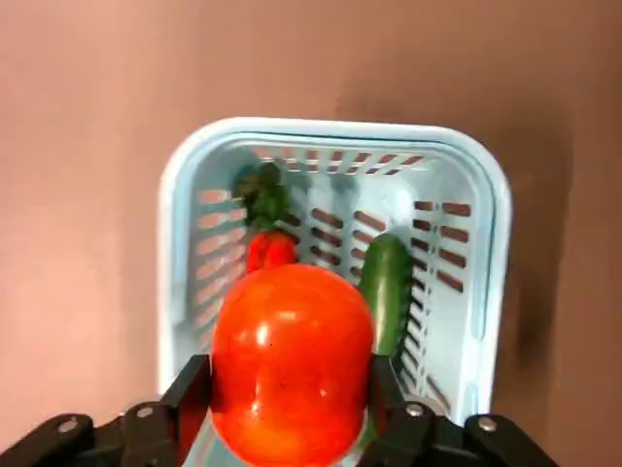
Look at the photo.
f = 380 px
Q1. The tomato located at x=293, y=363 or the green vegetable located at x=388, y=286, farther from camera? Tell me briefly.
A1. the green vegetable

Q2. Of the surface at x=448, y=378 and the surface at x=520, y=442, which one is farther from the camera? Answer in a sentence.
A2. The surface at x=448, y=378 is more distant.

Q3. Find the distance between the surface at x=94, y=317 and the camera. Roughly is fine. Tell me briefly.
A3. 38 centimetres or so.

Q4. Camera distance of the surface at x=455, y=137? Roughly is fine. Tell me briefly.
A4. 21 centimetres or so.

